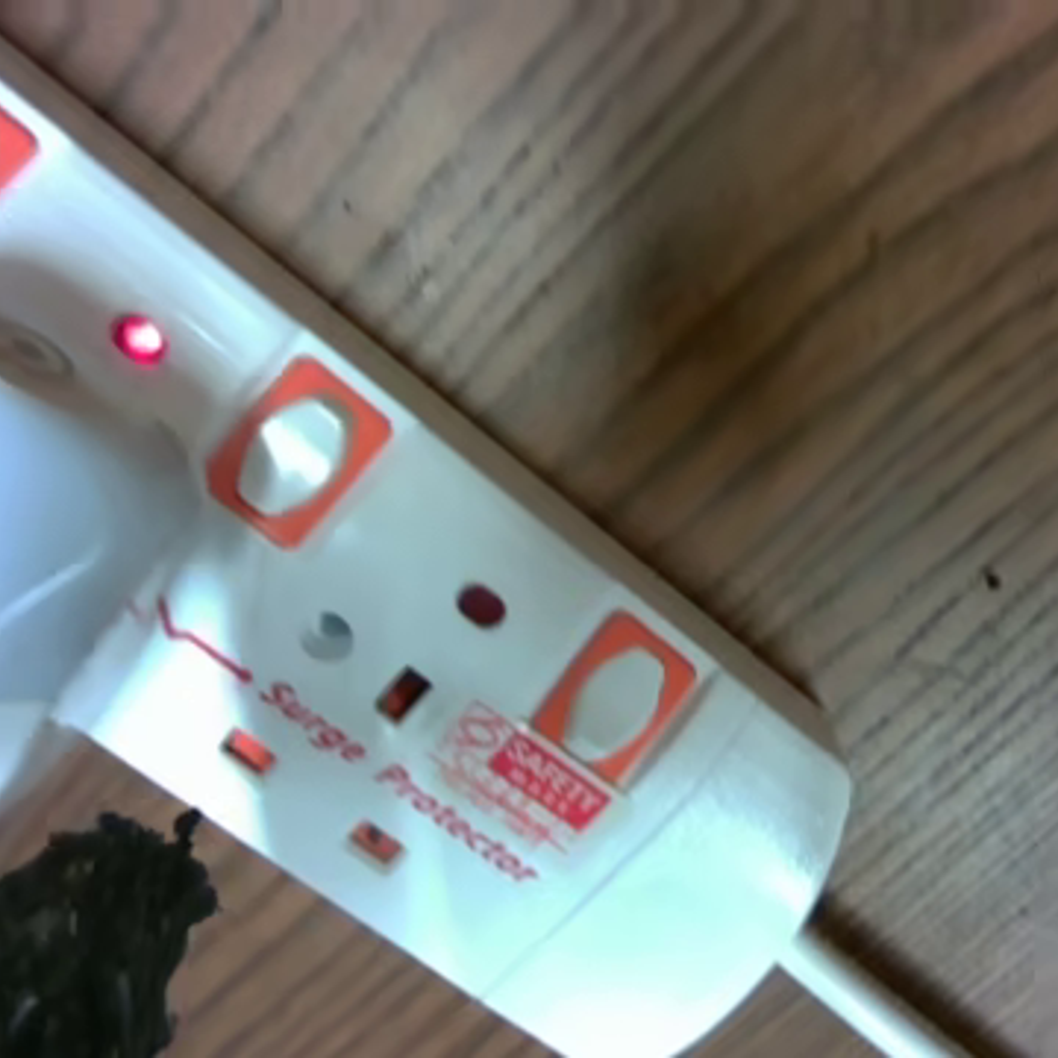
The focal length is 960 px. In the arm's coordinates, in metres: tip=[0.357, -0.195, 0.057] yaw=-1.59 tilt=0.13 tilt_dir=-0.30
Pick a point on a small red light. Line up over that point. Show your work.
Small red light: at (145, 342)
Going straight down, the gripper lands at: (639, 679)
Gap right in the picture ≈ -0.062 m
Gap up in the picture ≈ 0.048 m
Picture right, in the arm's axes = (cos(yaw), sin(yaw)) = (cos(-1.59), sin(-1.59)) = (-0.019, -1.000)
Picture up, in the arm's axes = (-sin(yaw), cos(yaw)) = (1.000, -0.019)
Move = gap right × picture right + gap up × picture up = -0.062 × (-0.019, -1.000) + 0.048 × (1.000, -0.019) = (0.049, 0.061) m
Target = tip + move = (0.357, -0.195) + (0.049, 0.061) = (0.406, -0.134) m
Length of the move = √(0.049² + 0.061²) = 0.078 m
Already lined up (within 0.02 m)? 0.078 ≥ 0.02, so no
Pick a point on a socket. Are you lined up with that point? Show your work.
Socket: at (480, 706)
Going straight down, the gripper lands at: (639, 679)
Gap right in the picture ≈ -0.022 m
Gap up in the picture ≈ -0.002 m
Picture right, in the arm's axes = (cos(yaw), sin(yaw)) = (cos(-1.59), sin(-1.59)) = (-0.019, -1.000)
Picture up, in the arm's axes = (-sin(yaw), cos(yaw)) = (1.000, -0.019)
Move = gap right × picture right + gap up × picture up = -0.022 × (-0.019, -1.000) + (-0.002) × (1.000, -0.019) = (-0.002, 0.022) m
Target = tip + move = (0.357, -0.195) + (-0.002, 0.022) = (0.355, -0.173) m
Length of the move = √((-0.002)² + 0.022²) = 0.022 m
Lined up (within 0.02 m)? 0.022 ≥ 0.02, so no
